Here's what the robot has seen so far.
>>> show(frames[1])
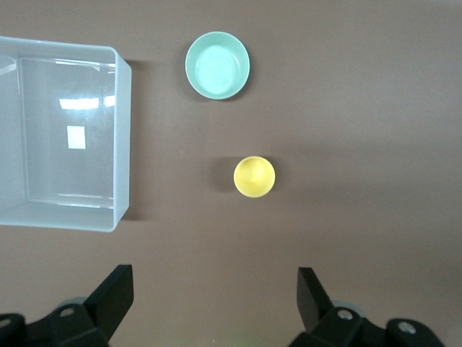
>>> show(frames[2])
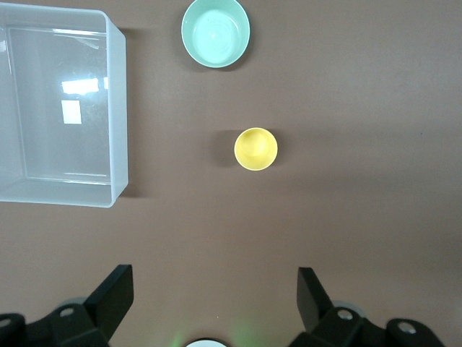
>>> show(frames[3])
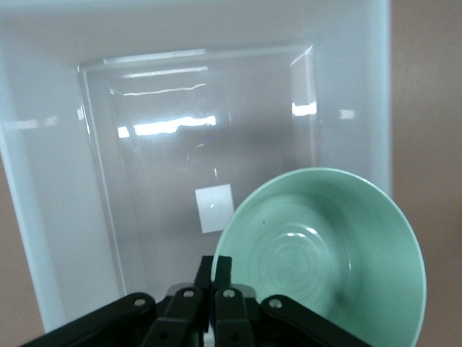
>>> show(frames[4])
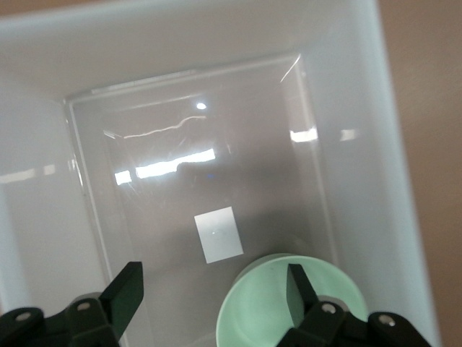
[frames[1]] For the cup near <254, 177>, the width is 8.6 centimetres.
